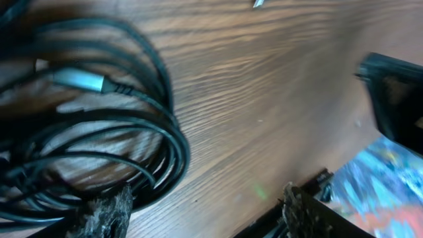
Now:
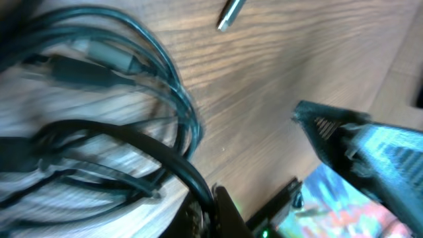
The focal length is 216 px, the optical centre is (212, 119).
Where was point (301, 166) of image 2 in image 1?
[333, 157]
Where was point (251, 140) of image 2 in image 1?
[289, 116]
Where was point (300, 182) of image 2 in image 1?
[331, 174]
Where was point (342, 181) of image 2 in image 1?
[372, 181]
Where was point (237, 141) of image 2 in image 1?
[275, 114]
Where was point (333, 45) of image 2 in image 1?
[389, 16]
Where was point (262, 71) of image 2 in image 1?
[311, 33]
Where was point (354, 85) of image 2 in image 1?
hidden
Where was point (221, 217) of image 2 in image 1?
on the gripper
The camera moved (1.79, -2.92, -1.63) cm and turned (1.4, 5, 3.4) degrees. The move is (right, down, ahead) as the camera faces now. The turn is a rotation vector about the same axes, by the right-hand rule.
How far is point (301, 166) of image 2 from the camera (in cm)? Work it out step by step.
In image 1: (333, 157)
Lens distortion: small
With the camera's turn undone = (333, 157) rotated by (-1.4, -5, -3.4) degrees = (312, 154)
Parallax in y = 154 - 166 = -12 px
Pixels from centre = 154 - 119 = 35 px
Depth = (focal length * move down - pixels from centre * move ahead) / parallax = (216 * (-2.92) - 35 * (-1.63)) / (-12) = (-630.72 - (-57.05)) / (-12) = -573.67 / (-12) = 47.8 cm
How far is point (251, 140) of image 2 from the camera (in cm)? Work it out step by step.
In image 1: (289, 116)
Lens distortion: small
With the camera's turn undone = (289, 116) rotated by (-1.4, -5, -3.4) degrees = (268, 117)
Parallax in y = 117 - 140 = -23 px
Pixels from centre = 117 - 119 = -2 px
Depth = (focal length * move down - pixels from centre * move ahead) / parallax = (216 * (-2.92) - (-2) * (-1.63)) / (-23) = (-630.72 - 3.26) / (-23) = -633.98 / (-23) = 27.6 cm
